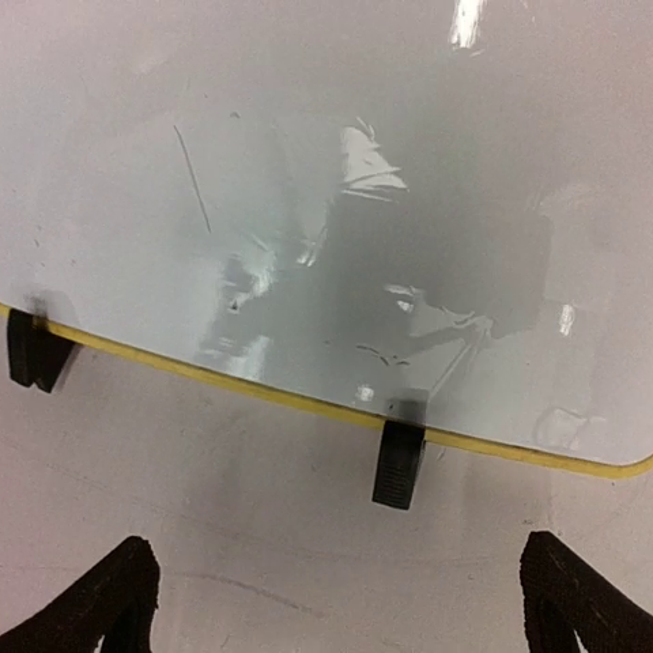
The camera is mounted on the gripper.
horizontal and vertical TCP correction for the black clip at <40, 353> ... left 12.5 cm and up 0.4 cm
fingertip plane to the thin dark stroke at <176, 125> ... 7.6 cm
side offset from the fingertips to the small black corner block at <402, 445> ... right 1.8 cm
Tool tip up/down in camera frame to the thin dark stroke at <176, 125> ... up
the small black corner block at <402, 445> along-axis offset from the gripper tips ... 5.2 cm
